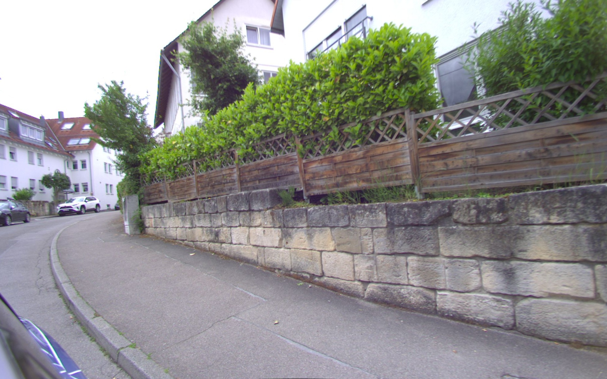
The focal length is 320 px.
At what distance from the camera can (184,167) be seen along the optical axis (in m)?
7.82

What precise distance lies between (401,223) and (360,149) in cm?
124

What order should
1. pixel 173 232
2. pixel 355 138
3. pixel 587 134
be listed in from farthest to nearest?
pixel 173 232 > pixel 355 138 > pixel 587 134

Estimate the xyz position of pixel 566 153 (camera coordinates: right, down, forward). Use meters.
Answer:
(2.37, -0.30, 2.80)

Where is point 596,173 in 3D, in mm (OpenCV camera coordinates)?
(2511, -126, 2664)

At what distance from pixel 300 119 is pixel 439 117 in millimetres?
1951

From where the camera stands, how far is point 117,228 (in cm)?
1109

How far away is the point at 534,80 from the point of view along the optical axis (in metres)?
2.93

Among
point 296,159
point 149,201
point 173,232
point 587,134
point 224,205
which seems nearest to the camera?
point 587,134

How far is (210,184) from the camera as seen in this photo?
687 cm

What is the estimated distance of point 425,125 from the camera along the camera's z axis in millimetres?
3663

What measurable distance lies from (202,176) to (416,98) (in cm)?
500

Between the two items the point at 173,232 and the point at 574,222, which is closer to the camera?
the point at 574,222

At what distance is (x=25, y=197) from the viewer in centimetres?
2780

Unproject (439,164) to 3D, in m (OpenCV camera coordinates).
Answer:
(1.55, -0.26, 3.47)

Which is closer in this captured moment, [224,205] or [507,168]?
[507,168]

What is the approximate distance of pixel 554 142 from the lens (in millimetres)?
2851

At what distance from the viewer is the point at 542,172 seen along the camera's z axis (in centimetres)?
289

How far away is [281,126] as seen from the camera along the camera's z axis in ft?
16.6

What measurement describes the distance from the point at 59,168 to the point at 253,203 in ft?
135

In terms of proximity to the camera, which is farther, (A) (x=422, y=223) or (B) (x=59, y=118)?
(B) (x=59, y=118)

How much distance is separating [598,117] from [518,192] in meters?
0.83

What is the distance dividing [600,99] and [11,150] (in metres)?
39.8
